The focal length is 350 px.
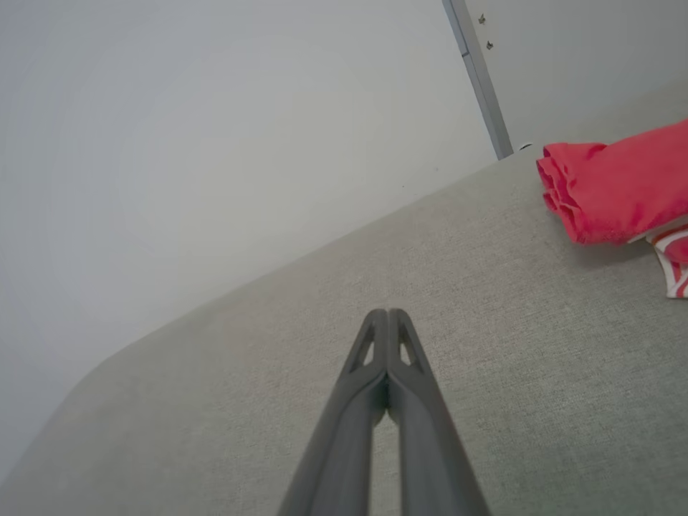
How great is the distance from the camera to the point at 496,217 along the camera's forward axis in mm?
298

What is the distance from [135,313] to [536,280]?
0.867m

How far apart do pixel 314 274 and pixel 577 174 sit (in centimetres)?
27.4

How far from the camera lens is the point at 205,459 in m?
0.278

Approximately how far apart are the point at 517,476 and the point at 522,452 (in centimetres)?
1.1

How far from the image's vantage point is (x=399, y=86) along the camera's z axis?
21.04 inches

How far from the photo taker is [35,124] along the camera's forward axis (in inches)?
24.50

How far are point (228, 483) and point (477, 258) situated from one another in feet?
0.787

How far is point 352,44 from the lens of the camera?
0.511 m

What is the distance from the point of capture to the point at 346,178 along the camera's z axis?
24.65 inches

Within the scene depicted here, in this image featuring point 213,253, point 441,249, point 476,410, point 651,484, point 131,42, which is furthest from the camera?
point 213,253

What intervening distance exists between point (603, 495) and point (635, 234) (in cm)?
12.9

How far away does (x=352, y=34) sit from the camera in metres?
0.503

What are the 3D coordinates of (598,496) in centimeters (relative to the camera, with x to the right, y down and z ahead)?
(10.4, 9.8, 13.2)

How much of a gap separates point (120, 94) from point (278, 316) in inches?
18.59

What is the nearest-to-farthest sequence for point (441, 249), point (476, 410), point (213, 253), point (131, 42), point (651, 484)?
point (651, 484)
point (476, 410)
point (441, 249)
point (131, 42)
point (213, 253)

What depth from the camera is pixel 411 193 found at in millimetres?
630

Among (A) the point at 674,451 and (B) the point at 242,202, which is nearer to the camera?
(A) the point at 674,451

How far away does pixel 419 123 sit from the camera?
561 millimetres

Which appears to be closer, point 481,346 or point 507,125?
point 481,346

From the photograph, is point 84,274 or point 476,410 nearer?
point 476,410

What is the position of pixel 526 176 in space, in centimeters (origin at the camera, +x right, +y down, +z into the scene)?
(17.7, -7.9, 32.6)

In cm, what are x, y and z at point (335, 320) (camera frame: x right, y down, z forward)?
(-0.6, 5.5, 31.0)
